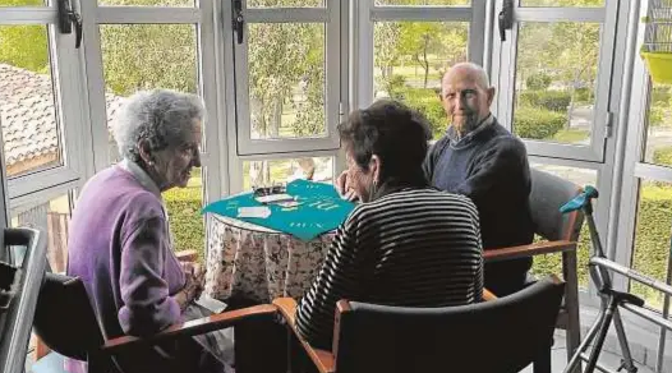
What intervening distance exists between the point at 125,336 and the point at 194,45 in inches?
65.2

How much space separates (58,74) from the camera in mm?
2568

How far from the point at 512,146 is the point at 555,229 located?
326 mm

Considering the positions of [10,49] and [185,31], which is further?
[185,31]

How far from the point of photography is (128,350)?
1.61 meters

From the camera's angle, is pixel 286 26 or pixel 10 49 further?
pixel 286 26

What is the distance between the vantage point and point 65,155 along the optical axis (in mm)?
2638

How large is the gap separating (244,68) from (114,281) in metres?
1.58

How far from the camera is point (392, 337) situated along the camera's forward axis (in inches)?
50.2

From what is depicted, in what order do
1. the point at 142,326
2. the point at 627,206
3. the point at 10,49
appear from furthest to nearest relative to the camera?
the point at 627,206, the point at 10,49, the point at 142,326

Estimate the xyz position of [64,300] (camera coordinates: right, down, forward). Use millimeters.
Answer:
(-569, 240, 1460)

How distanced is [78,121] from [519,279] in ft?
5.71

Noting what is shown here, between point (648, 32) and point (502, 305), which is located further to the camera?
point (648, 32)

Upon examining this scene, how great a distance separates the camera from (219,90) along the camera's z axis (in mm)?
3026

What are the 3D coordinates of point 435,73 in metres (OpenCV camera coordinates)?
(0.47, -0.54, 3.26)

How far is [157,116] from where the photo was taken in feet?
6.10

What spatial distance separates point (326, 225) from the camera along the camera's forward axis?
86.9 inches

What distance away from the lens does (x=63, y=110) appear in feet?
8.55

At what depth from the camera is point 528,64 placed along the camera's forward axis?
10.1ft

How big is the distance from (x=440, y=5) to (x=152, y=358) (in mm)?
2157

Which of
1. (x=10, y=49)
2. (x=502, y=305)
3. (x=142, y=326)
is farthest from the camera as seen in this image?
(x=10, y=49)

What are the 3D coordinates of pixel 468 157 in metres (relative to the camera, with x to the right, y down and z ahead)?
(0.49, -0.11, 2.54)

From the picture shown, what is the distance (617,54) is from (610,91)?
0.50 feet
